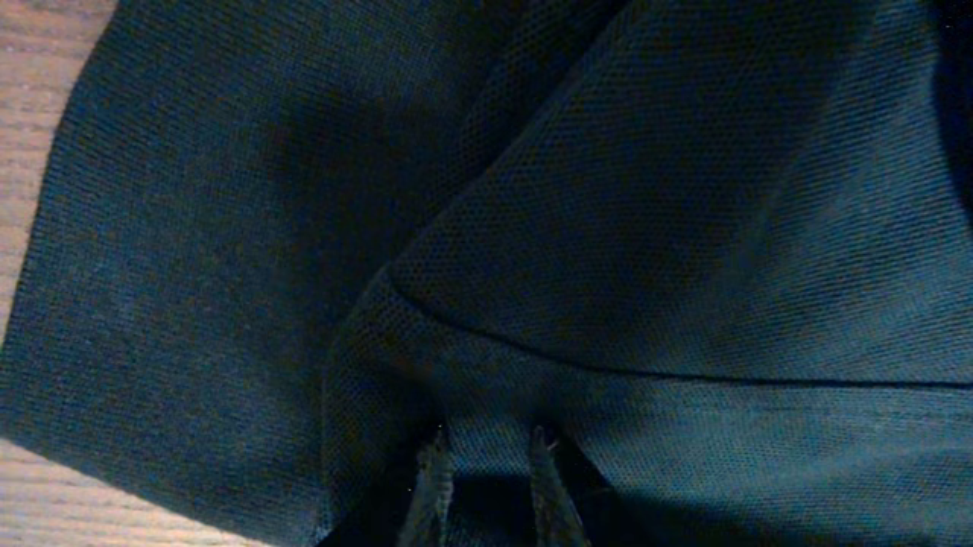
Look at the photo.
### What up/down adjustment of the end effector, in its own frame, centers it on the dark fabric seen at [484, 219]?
Up by 4.2 cm.

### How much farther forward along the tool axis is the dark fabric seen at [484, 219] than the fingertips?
1.2 cm.

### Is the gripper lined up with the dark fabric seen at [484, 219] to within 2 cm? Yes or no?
No.

